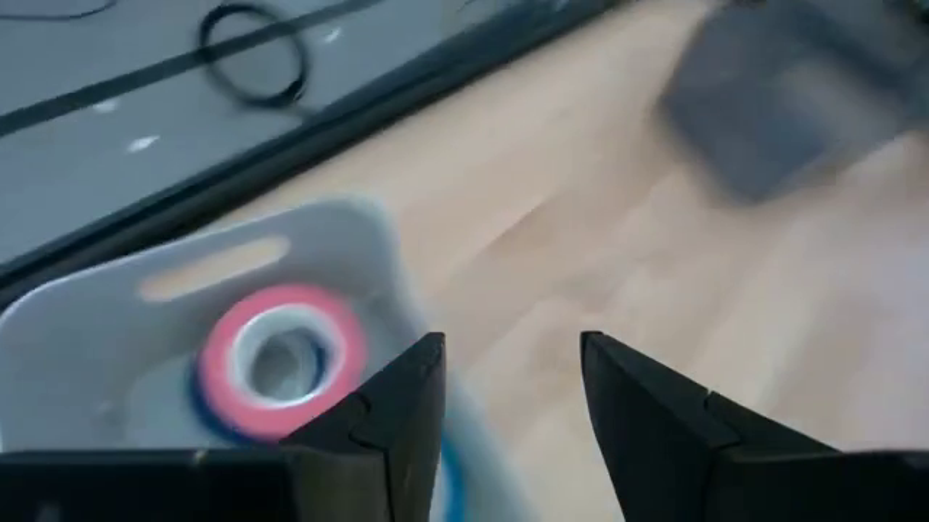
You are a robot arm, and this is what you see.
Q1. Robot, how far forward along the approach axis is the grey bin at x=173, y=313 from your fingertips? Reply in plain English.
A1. The forward offset of the grey bin at x=173, y=313 from the gripper's fingertips along the tool axis is 78 millimeters.

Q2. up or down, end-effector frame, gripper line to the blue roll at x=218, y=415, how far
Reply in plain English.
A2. The gripper's vertical error to the blue roll at x=218, y=415, expressed in its own frame, is 61 millimeters down.

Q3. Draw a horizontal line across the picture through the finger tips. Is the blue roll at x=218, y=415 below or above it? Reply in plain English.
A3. The blue roll at x=218, y=415 appears below the finger tips in the picture.

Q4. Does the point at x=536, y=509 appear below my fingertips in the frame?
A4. Yes.

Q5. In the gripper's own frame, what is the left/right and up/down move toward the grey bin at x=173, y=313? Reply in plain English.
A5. Aligning the claw with the grey bin at x=173, y=313 in the gripper's frame takes 133 millimeters left and 30 millimeters down.

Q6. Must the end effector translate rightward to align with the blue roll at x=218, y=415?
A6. no

